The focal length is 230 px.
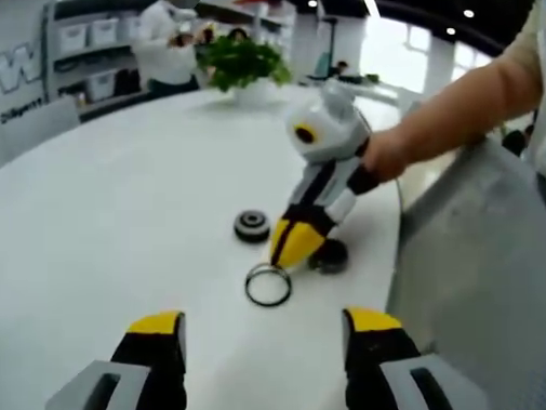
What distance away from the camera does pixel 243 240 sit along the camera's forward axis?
0.265 metres

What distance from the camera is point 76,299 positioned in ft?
0.536

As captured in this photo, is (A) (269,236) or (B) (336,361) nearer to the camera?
(B) (336,361)

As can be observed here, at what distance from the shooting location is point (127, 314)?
169 millimetres

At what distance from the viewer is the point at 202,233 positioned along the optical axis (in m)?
0.272

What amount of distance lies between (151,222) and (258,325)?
7.69 inches

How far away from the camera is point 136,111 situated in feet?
2.713

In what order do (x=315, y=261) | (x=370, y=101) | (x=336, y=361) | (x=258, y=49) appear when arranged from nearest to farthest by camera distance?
(x=336, y=361) < (x=315, y=261) < (x=258, y=49) < (x=370, y=101)

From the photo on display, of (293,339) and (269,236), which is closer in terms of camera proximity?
(293,339)

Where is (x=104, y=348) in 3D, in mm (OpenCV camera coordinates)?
(-148, 129, 133)

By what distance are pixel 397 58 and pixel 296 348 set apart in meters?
5.479

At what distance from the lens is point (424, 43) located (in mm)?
3195

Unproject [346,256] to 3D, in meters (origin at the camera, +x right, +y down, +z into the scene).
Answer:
(0.079, 0.055, 0.234)

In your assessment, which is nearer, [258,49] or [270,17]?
[258,49]

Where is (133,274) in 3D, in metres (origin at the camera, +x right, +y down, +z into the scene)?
(-0.150, 0.075, 0.208)

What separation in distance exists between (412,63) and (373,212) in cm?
526.6

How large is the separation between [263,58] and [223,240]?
0.717 metres

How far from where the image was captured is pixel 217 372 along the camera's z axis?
143mm

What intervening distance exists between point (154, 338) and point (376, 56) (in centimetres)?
551.9

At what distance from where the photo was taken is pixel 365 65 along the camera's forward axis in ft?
13.363

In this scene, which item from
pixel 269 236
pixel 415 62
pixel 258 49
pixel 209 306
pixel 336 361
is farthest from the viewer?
pixel 415 62

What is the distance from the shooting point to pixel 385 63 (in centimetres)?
384.7

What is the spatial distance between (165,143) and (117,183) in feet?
0.641
